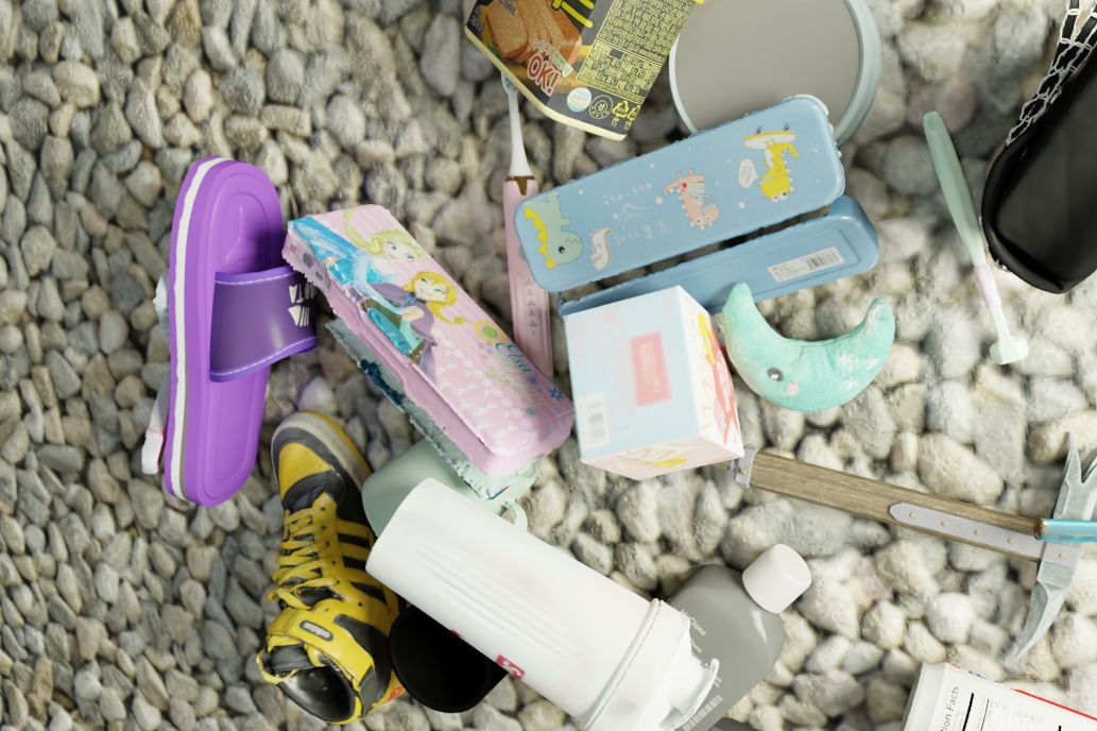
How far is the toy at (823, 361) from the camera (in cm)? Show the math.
Endpoints: (724, 338), (895, 338)
Physical size: about 10.6 cm
Size in the image = 895 - 724 = 171 px
Focal length: about 970 px
Distance from the camera = focal length * physical size / size in the image = 970 * 10.6 / 171 = 60.1 cm
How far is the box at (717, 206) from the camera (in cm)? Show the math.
Endpoints: (535, 282), (844, 167)
Physical size: about 20.0 cm
Size in the image = sqrt((844 - 535)^2 + (282 - 167)^2) = 330 px
Distance from the camera = focal length * physical size / size in the image = 970 * 20.0 / 330 = 58.8 cm
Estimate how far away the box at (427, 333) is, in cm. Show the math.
Endpoints: (303, 216), (539, 459)
Physical size: about 23.1 cm
Size in the image = sqrt((539 - 303)^2 + (459 - 216)^2) = 339 px
Distance from the camera = focal length * physical size / size in the image = 970 * 23.1 / 339 = 66.1 cm
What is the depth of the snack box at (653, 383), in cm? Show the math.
Endpoints: (630, 297), (667, 474)
Physical size: about 11.2 cm
Size in the image = sqrt((667 - 630)^2 + (474 - 297)^2) = 181 px
Distance from the camera = focal length * physical size / size in the image = 970 * 11.2 / 181 = 60.0 cm
